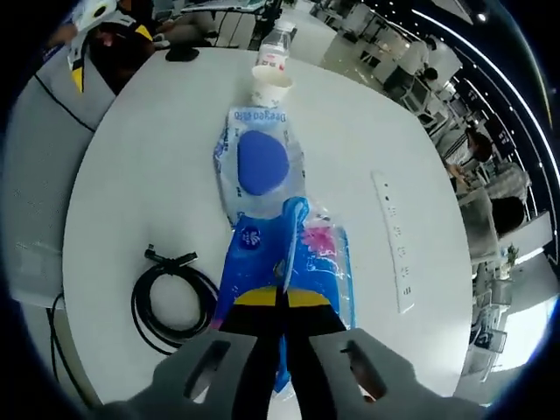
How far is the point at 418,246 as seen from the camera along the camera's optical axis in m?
0.327

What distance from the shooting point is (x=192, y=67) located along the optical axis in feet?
1.049

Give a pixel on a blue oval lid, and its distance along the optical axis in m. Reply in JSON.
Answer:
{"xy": [258, 166], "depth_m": 0.252}

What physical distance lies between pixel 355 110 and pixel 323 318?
20.64 inches

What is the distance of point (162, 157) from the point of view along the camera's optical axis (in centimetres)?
22.2

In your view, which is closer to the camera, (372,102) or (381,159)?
(381,159)

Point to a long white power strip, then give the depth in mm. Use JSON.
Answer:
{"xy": [393, 241], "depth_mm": 304}

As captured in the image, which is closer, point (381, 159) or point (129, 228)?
point (129, 228)

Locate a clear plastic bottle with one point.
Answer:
(276, 45)

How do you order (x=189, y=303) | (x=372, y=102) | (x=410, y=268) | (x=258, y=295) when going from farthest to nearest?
(x=372, y=102) > (x=410, y=268) > (x=189, y=303) > (x=258, y=295)

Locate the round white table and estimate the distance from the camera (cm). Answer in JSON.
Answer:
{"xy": [157, 174], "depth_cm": 21.2}

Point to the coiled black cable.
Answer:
[171,292]

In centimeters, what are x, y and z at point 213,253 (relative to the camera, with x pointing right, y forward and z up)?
(-8.1, 20.3, -5.5)

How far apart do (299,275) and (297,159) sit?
0.651 ft

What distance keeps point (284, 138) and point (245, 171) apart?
0.093 m

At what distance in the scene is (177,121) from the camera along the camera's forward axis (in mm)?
252

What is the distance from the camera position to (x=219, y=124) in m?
0.275

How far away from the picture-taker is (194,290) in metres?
0.178

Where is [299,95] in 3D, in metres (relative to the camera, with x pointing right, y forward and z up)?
(0.040, 0.379, 0.261)

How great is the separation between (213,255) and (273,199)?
10.5 cm

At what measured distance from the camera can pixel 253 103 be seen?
27.8 centimetres

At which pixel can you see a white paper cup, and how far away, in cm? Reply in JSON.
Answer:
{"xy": [270, 85], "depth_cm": 23.5}

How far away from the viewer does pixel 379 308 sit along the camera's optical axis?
0.242 meters
